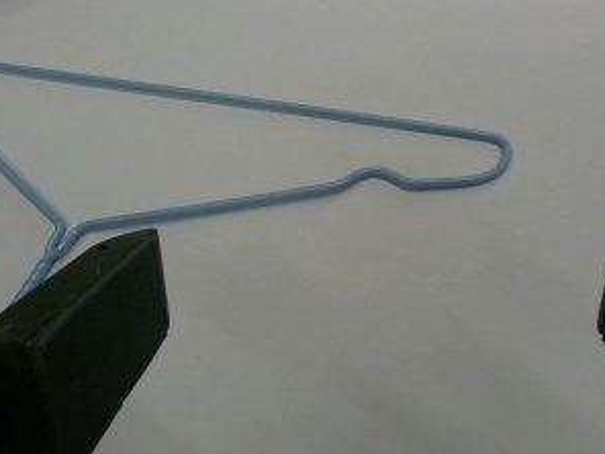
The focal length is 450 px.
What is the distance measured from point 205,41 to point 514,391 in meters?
0.273

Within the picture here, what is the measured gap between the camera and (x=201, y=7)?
324 mm

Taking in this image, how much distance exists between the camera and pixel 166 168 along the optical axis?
0.801 feet

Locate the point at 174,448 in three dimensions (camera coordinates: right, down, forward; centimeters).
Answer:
(-4.7, 8.2, 16.8)

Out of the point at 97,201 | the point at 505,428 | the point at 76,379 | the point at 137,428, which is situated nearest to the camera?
the point at 76,379

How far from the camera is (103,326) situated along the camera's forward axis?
0.240ft

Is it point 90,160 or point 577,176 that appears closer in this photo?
point 577,176

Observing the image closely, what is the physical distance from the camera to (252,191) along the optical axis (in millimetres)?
228

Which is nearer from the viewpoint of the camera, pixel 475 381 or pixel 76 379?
pixel 76 379

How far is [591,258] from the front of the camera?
0.180 m

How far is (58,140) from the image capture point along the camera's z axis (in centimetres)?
26.9

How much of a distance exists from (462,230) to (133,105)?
20.5 cm

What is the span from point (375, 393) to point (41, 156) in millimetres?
225

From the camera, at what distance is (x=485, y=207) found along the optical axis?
20.2 centimetres

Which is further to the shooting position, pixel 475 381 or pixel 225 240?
pixel 225 240

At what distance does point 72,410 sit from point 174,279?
0.143 m

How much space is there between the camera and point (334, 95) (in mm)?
256

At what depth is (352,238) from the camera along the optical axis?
20.4 centimetres

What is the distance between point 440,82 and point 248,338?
0.578ft

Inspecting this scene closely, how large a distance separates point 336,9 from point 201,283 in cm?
21.0

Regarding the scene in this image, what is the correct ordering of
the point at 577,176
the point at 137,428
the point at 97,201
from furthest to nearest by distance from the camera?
the point at 97,201 > the point at 577,176 > the point at 137,428

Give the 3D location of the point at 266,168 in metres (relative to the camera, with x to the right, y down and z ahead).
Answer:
(-0.018, -0.030, 0.234)

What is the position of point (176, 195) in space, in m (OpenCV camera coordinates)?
(-0.064, -0.016, 0.233)
